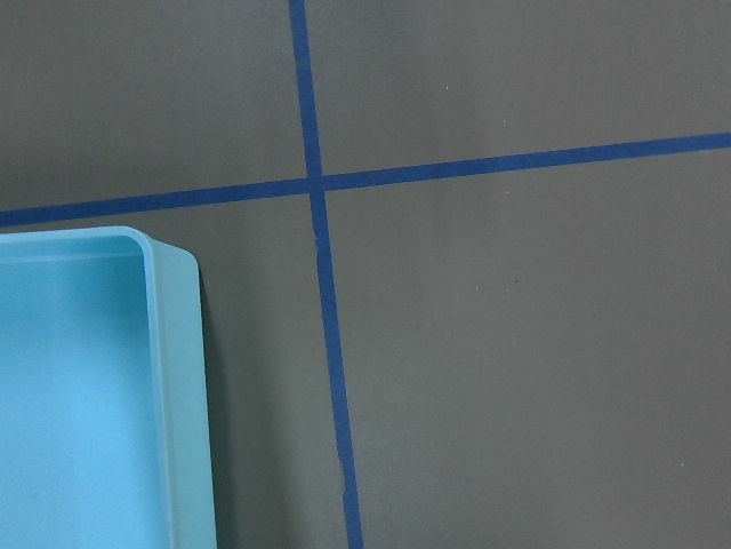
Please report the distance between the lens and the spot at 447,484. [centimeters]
About 35.8 cm
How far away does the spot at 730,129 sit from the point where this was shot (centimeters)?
About 35.4 cm
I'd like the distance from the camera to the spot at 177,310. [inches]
About 11.2 in
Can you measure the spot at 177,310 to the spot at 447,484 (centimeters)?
About 21.3 cm
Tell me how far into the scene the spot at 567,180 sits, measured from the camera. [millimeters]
About 353 mm
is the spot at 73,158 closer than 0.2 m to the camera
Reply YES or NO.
NO
